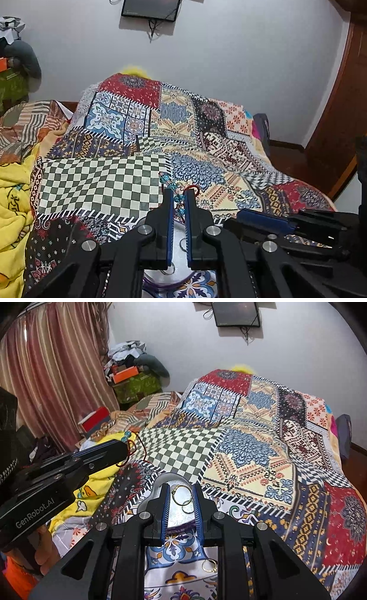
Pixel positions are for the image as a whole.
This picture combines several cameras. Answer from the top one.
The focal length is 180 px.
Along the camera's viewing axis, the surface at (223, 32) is 119.7 centimeters out.
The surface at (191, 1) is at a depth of 102.5 centimeters.
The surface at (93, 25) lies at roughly 100.8 centimeters from the camera.
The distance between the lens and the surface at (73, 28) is 97.6 centimeters.
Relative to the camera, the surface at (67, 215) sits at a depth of 21.7 centimeters.
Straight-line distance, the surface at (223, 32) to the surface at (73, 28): 117.5 centimeters.
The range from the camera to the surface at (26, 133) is 60.4 centimeters.
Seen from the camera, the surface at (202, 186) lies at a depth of 31.6 centimeters.
